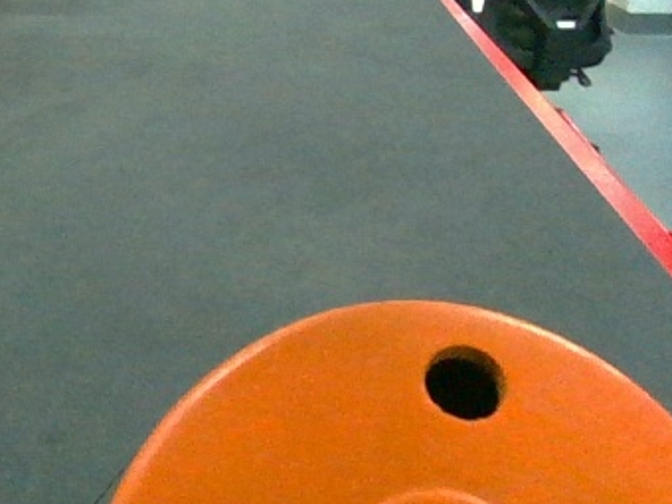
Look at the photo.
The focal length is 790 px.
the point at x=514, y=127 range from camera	84.6cm
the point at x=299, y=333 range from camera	7.9cm
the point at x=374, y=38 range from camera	110.3cm
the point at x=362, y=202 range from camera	66.9cm
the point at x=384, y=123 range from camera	83.7cm
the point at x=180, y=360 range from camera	46.0cm
